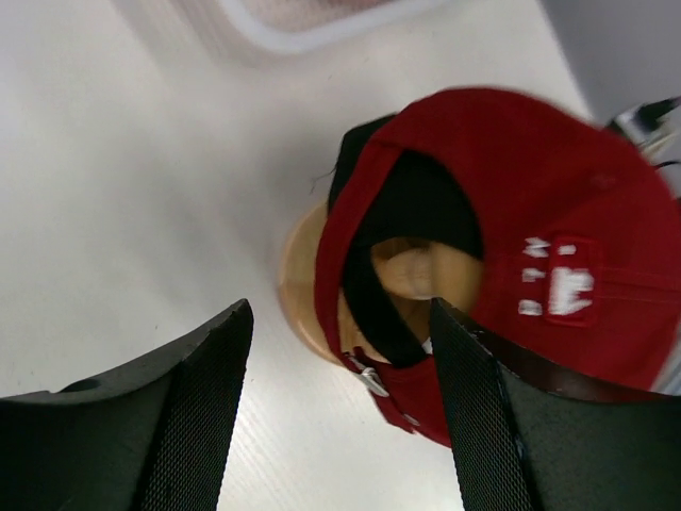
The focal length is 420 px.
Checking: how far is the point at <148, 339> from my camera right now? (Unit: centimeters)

30.0 centimeters

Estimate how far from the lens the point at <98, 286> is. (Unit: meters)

0.290 meters

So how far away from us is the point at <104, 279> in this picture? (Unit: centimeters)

29.2 centimeters

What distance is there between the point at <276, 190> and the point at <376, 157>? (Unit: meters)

0.180 meters

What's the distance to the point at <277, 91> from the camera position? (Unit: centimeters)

34.8 centimeters

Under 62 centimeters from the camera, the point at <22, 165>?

yes

